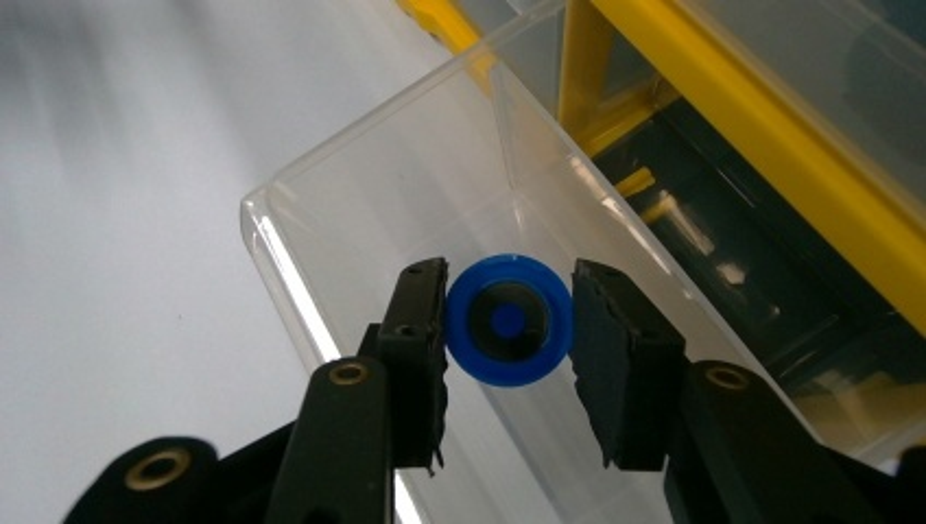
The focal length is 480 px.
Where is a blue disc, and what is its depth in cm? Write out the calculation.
Location: (509, 302)
Edges: (508, 254), (508, 385)
Span in the image = 385 − 254 = 131 px
Actual span ≈ 2.5 cm
Depth = focal length × actual span / span in the image = 480 × 2.5 / 131 = 9.2 cm
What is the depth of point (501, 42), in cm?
12.8
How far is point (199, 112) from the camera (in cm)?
26.9
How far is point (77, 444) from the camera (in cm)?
21.7
